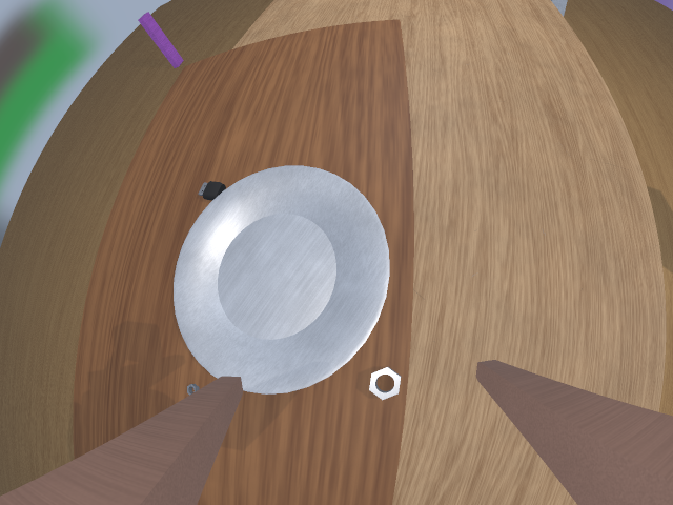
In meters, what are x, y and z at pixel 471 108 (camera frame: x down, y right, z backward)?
(-0.141, 0.133, -0.248)

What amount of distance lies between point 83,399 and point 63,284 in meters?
1.70

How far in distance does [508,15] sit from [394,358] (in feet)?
1.66

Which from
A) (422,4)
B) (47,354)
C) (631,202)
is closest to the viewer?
(631,202)

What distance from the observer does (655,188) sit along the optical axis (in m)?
0.70

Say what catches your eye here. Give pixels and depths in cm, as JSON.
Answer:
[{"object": "plate", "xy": [282, 279], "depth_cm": 22.5}, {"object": "nut", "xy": [190, 388], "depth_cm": 21.1}, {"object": "plug", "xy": [211, 189], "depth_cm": 26.8}]

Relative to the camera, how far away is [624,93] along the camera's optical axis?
870 mm

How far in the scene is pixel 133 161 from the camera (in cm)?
34.9

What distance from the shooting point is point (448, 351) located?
0.18 m

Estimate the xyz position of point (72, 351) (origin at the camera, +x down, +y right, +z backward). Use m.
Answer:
(0.530, -1.412, -1.073)

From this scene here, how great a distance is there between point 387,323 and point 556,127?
0.25m

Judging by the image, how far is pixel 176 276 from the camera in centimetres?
23.4

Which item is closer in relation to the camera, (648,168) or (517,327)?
(517,327)

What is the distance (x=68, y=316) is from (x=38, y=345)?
1.755ft

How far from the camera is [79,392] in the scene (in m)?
0.24

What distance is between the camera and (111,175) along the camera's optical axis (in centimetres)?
145.7

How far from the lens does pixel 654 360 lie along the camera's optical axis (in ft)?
0.43

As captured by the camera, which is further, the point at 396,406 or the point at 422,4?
the point at 422,4
